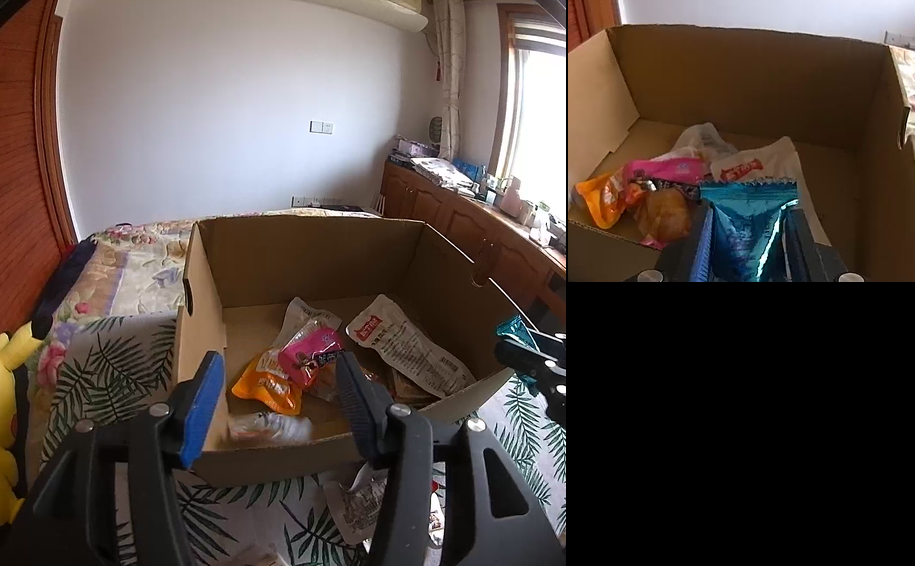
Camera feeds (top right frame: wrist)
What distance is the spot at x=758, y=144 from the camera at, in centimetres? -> approximately 35.8 centimetres
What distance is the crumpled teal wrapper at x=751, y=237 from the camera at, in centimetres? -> approximately 11.1 centimetres
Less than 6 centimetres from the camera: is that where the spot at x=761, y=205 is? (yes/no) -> no
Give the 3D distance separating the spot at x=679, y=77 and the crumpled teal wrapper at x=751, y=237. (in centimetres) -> approximately 26.9 centimetres
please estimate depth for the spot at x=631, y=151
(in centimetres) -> approximately 35.9 centimetres
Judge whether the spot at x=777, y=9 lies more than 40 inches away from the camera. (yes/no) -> yes
